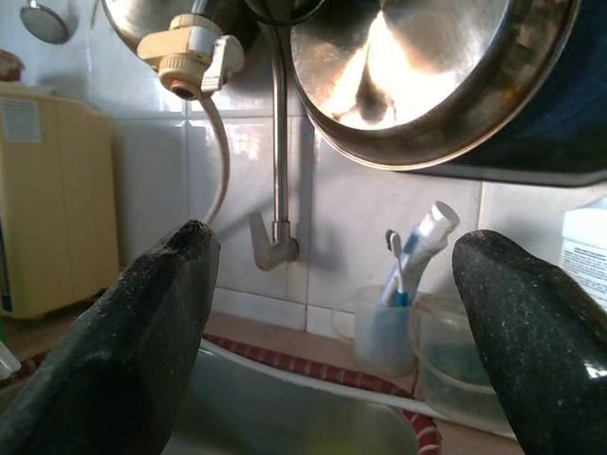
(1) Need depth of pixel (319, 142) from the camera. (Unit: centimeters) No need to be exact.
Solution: approximately 46 centimeters
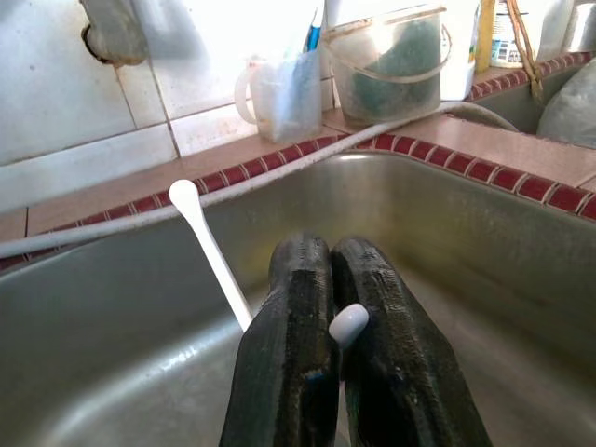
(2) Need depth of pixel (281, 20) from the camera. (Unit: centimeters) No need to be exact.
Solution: approximately 35 centimeters
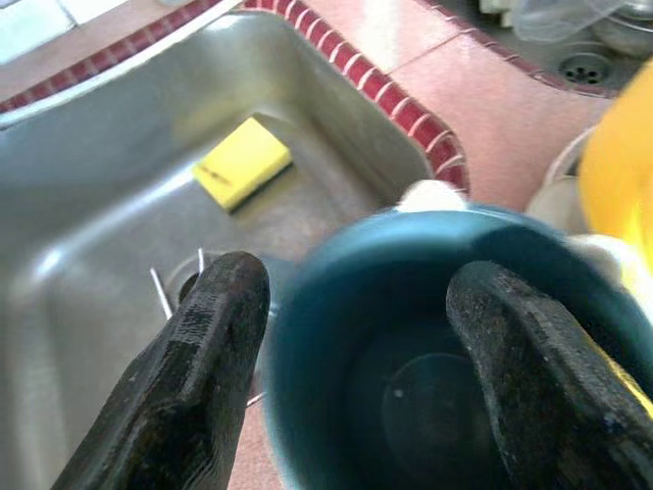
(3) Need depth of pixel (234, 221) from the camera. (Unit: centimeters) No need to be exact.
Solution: approximately 45 centimeters
